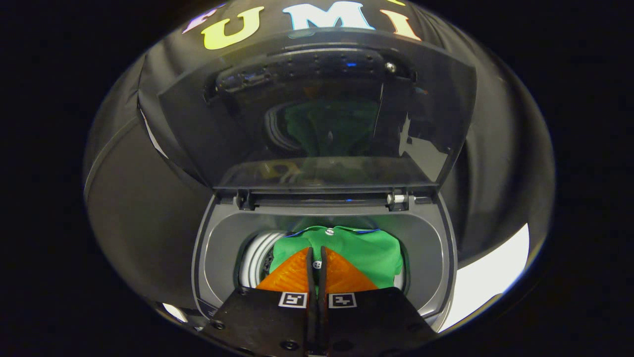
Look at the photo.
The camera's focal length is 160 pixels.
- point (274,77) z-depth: 10.2 centimeters.
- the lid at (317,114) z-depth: 13.4 centimeters.
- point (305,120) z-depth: 14.1 centimeters.
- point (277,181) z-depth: 21.7 centimeters.
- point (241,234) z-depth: 25.1 centimeters.
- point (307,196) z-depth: 23.8 centimeters.
